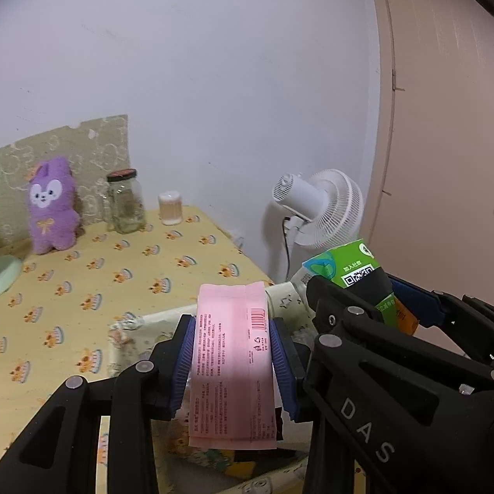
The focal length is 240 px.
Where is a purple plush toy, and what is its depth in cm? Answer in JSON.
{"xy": [51, 206], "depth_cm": 41.7}
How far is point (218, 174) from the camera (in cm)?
68.8
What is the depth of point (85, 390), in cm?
6.1
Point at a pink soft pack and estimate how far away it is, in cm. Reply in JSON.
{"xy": [232, 349], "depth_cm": 11.1}
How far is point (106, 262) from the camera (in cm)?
42.4
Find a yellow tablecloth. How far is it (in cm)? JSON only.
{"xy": [51, 299], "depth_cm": 32.5}
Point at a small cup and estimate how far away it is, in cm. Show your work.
Position in the image: (170, 209)
Edges: (169, 191), (171, 225)
Size in the image = √((171 - 169)² + (225 - 191)²) = 34 px
True size ≈ 8.1 cm
Distance = focal length × true size / size in the image = 240 × 8.1 / 34 = 57.2 cm
